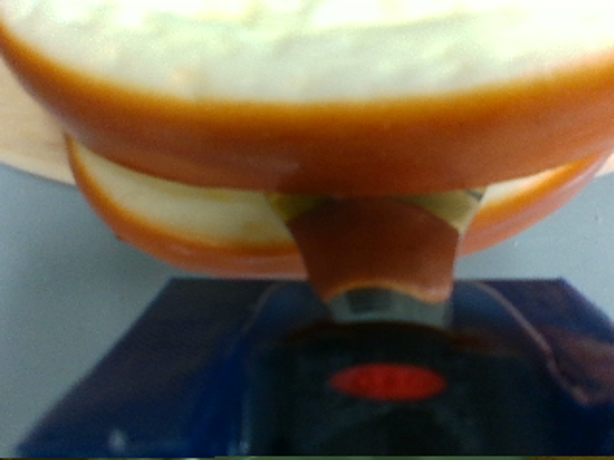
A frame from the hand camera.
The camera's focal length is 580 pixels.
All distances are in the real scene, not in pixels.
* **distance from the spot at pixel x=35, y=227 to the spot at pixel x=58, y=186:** 1.0 centimeters
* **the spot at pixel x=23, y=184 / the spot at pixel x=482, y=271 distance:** 10.0 centimeters
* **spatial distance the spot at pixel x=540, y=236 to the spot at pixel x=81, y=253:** 9.6 centimeters
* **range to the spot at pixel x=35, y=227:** 12.6 centimeters
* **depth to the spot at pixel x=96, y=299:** 12.3 centimeters
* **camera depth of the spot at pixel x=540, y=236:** 12.3 centimeters
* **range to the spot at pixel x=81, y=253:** 12.5 centimeters
